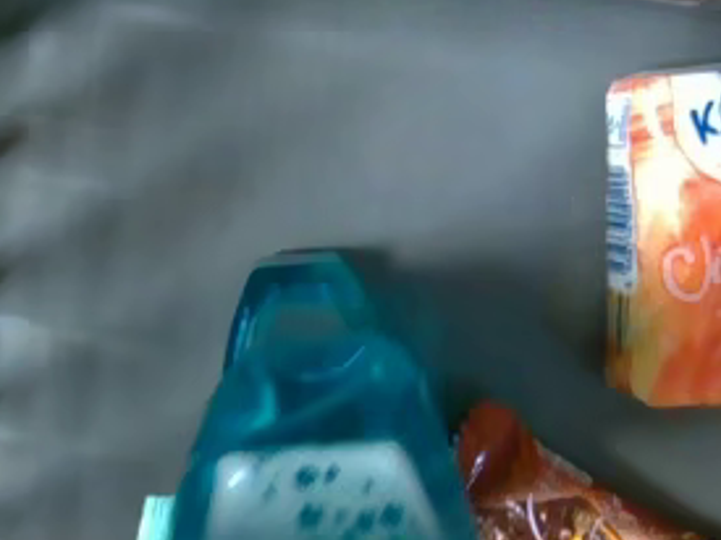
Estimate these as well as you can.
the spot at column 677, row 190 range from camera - 0.20 m.
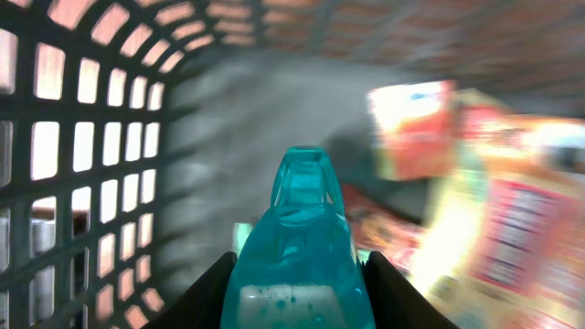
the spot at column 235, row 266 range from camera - 0.09 m.
